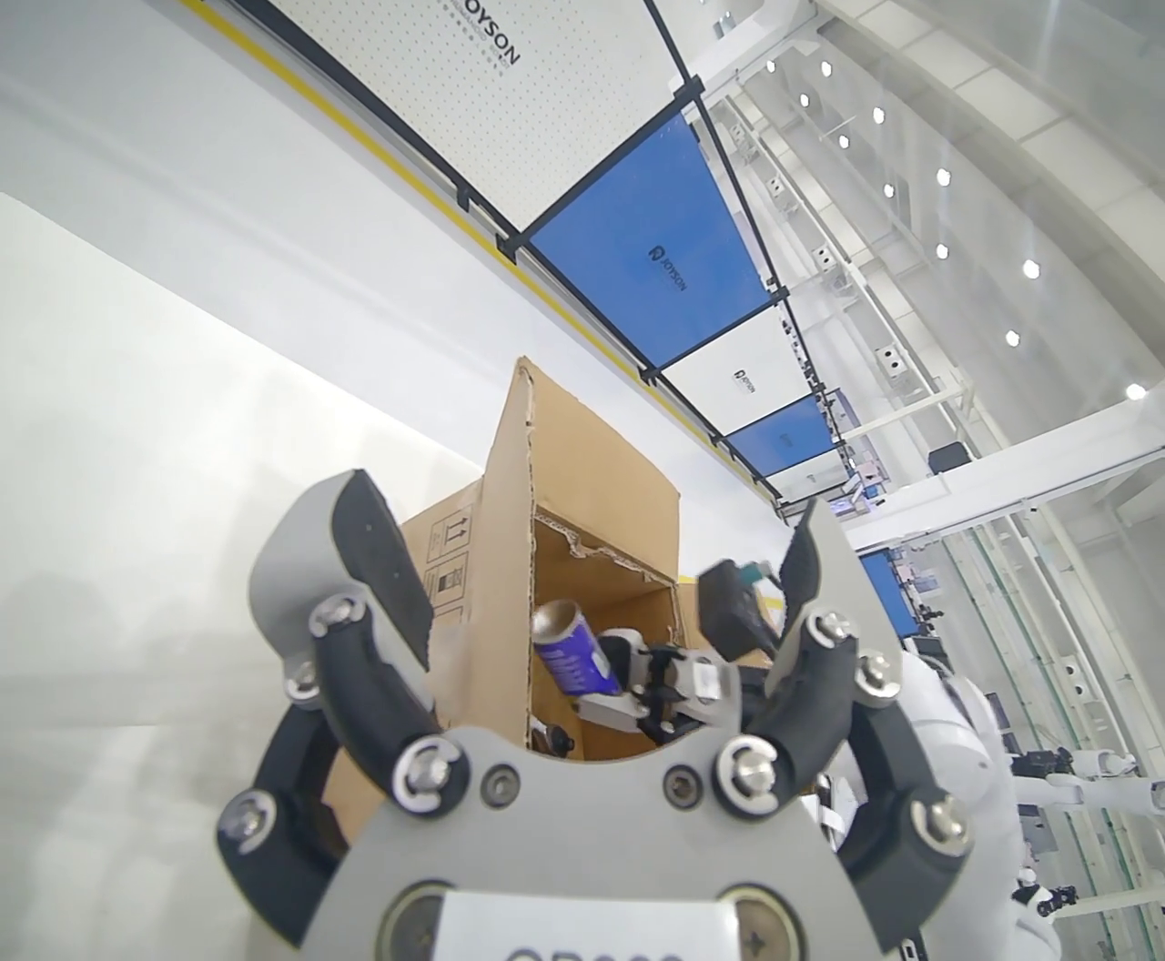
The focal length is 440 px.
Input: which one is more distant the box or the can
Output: The box.
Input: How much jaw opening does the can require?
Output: Around 1.7 inches.
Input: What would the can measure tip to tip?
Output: Around 3.2 inches.
